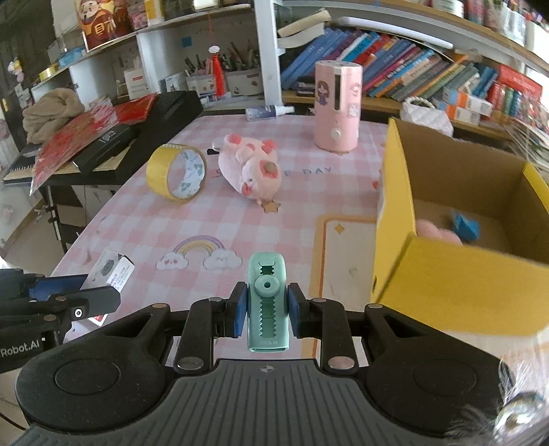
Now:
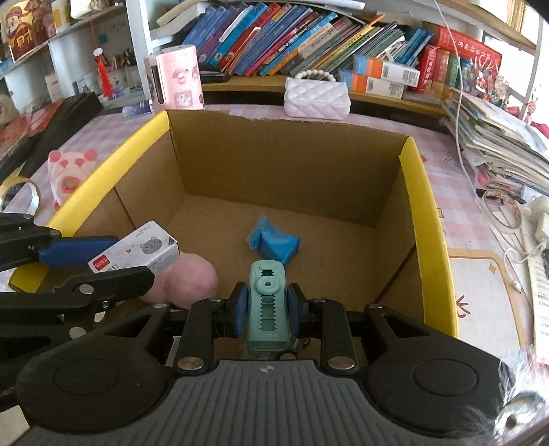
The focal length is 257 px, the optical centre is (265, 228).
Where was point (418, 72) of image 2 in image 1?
[490, 104]
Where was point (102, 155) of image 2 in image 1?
hidden
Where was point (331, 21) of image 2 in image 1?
[428, 57]
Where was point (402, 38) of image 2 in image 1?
[477, 74]
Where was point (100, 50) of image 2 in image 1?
[217, 48]
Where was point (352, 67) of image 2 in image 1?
[442, 97]
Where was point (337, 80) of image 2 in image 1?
[435, 107]
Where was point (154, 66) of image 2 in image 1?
[338, 75]
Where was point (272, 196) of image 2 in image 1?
[449, 195]
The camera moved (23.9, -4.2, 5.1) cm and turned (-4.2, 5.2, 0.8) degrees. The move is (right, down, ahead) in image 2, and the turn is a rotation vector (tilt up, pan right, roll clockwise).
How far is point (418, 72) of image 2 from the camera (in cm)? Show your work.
In image 1: (490, 104)
Lens distortion: too large to triangulate
Depth by eye ≈ 40.8 cm
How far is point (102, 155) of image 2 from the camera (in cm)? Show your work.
In image 1: hidden, so can't triangulate
Depth by eye ≈ 41.2 cm
